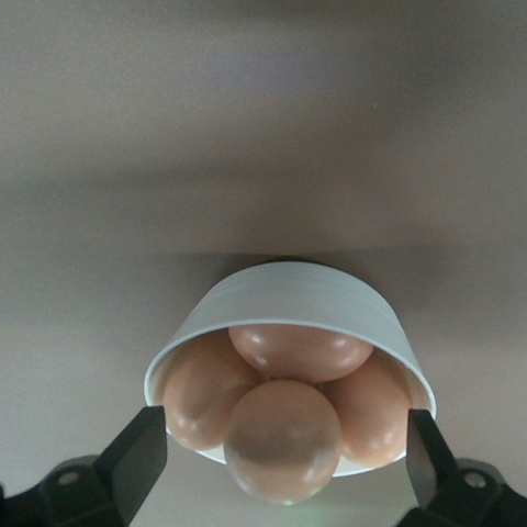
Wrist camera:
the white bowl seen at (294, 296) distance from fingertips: 5.1 cm
